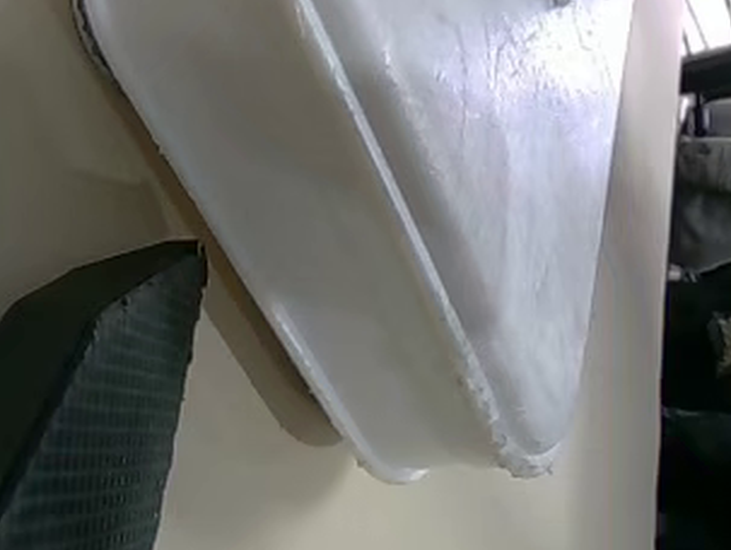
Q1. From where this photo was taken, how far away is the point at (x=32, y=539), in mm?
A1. Around 65 mm.

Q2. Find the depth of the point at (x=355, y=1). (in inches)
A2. About 3.2 in.

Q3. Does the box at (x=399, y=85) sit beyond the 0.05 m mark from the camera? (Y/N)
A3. Y.

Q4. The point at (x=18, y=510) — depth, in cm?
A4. Somewhere near 6.4 cm.

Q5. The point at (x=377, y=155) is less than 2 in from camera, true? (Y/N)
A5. N.

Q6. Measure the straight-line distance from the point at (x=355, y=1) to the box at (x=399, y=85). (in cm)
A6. 0.9 cm

